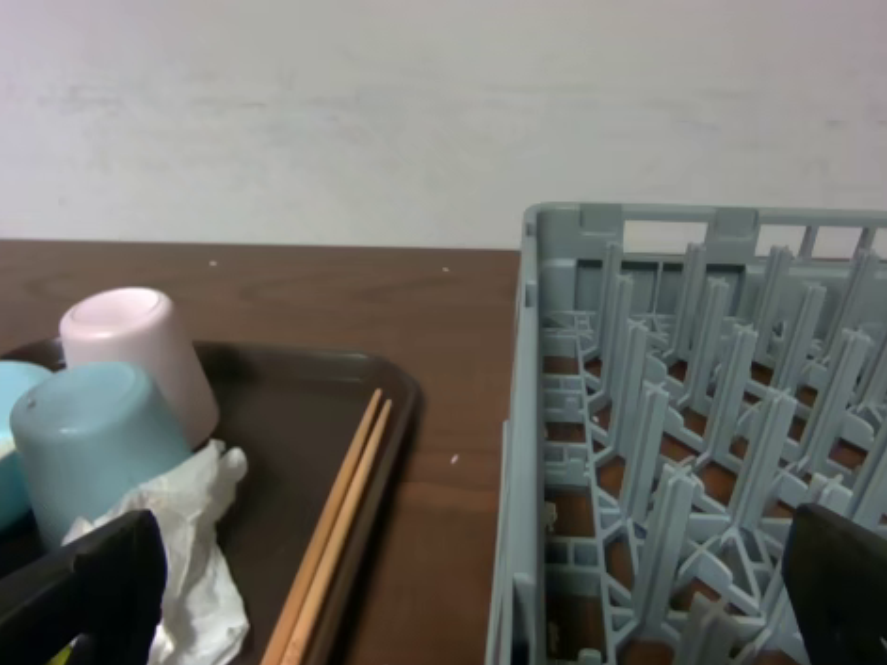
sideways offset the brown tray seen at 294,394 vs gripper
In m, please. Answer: Left: 0.120 metres
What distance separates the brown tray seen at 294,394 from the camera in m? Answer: About 0.402 metres
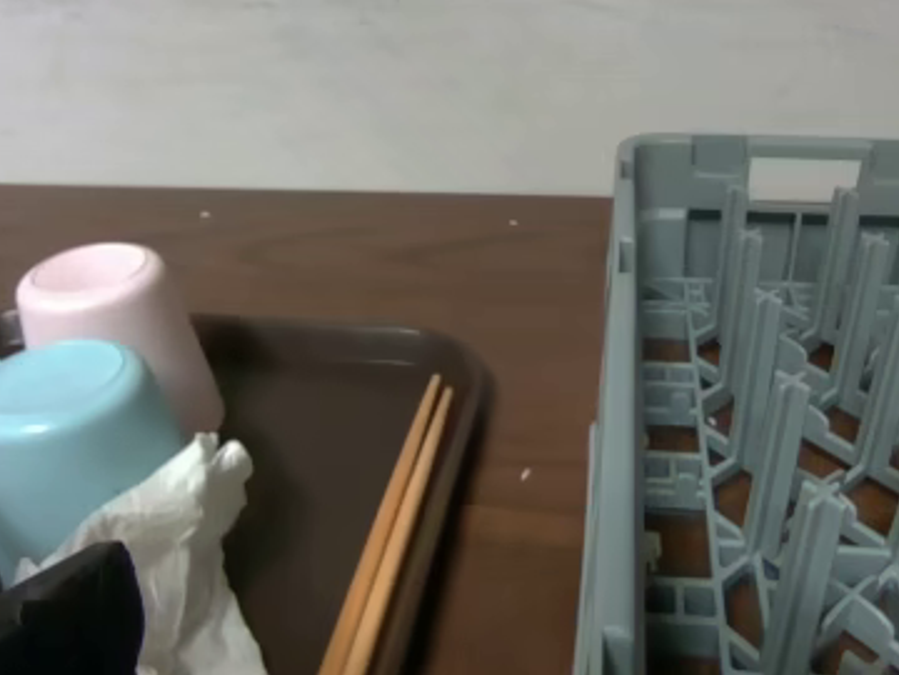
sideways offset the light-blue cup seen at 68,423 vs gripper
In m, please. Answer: Left: 0.150 metres
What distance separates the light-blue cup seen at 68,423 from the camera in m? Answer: About 0.248 metres
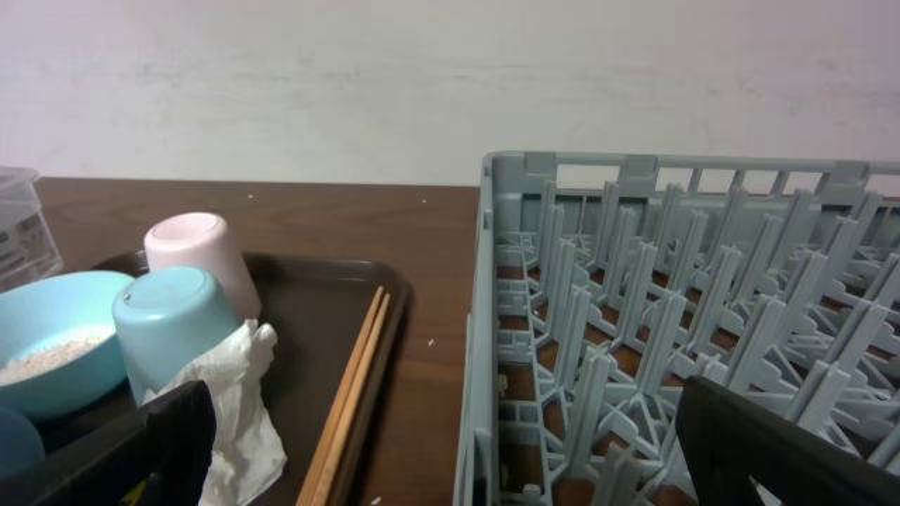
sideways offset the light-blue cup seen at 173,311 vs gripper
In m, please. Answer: Left: 0.150 metres
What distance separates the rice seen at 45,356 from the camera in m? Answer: About 0.329 metres
